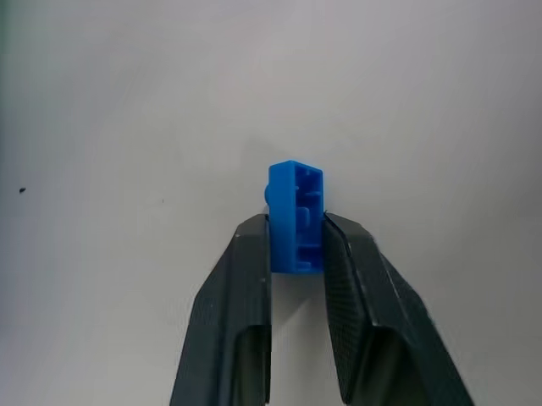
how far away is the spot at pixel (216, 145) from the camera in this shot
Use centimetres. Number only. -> 12
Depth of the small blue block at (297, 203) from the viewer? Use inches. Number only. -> 4
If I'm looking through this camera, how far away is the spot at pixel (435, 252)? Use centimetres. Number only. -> 9
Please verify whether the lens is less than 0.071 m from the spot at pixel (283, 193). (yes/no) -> no
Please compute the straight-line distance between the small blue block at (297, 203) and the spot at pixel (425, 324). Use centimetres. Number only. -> 5
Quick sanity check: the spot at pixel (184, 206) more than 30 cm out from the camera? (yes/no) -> no
